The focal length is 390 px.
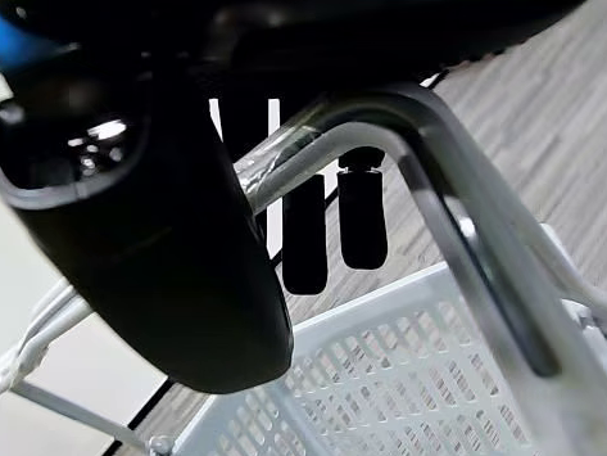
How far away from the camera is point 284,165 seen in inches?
3.04

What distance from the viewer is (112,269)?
0.061 m

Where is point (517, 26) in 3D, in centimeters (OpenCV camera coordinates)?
(3.2, -3.0, 5.9)

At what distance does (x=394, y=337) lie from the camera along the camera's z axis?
28.5cm

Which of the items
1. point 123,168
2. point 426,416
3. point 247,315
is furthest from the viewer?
point 426,416

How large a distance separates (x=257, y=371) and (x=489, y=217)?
2.35 inches

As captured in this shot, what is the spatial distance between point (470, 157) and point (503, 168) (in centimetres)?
147.9

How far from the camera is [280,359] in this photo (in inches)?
3.65

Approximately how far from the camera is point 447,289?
269 mm

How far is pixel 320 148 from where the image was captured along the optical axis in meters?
0.073

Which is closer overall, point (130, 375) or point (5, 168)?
point (5, 168)

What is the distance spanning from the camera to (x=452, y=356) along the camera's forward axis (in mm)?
269

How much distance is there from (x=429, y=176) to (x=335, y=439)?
305mm

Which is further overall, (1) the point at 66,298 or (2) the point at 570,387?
(1) the point at 66,298

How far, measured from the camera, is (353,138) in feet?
0.229

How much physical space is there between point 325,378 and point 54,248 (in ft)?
0.916

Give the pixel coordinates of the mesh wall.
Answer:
(403,411)

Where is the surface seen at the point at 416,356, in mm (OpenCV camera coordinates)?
(77, 88, 275)
